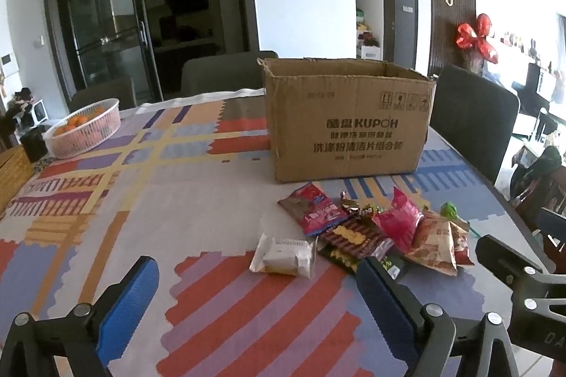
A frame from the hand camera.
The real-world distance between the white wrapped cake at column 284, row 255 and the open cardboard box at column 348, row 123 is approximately 18.0 centimeters.
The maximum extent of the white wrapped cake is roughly 5.8 centimeters.
